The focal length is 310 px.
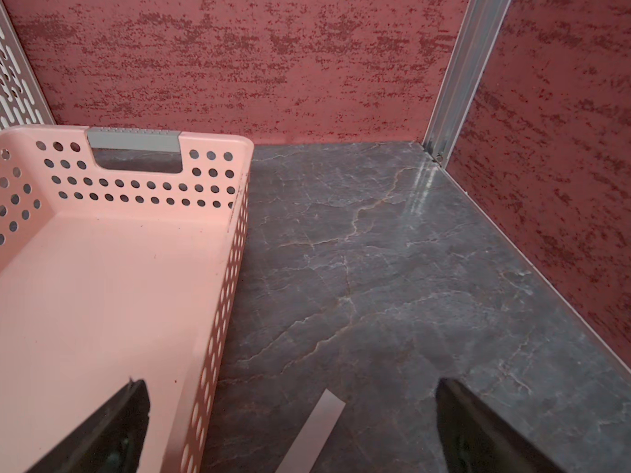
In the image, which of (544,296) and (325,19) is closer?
(544,296)

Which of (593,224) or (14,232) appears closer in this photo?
(14,232)

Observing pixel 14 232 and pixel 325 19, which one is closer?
pixel 14 232

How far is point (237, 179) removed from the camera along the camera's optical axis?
0.262m

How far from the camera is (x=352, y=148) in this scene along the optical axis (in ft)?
1.411

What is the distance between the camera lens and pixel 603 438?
8.06 inches

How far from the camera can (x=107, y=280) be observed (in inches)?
9.16

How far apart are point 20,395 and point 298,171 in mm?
308

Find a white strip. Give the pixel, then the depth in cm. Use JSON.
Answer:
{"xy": [309, 439], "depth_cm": 18.1}

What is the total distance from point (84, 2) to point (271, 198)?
0.946 ft

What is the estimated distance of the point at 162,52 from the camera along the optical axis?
35.1cm

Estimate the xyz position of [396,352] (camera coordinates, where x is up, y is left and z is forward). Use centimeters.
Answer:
(-7.6, -5.6, 22.7)

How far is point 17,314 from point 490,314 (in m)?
0.360

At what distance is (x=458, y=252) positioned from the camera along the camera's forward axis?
1.005 feet

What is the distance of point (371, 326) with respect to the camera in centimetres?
23.8

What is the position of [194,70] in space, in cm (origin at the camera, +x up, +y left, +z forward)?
(19.9, 15.6, 37.3)

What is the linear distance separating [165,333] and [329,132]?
0.360 meters

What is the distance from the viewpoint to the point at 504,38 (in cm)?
38.9
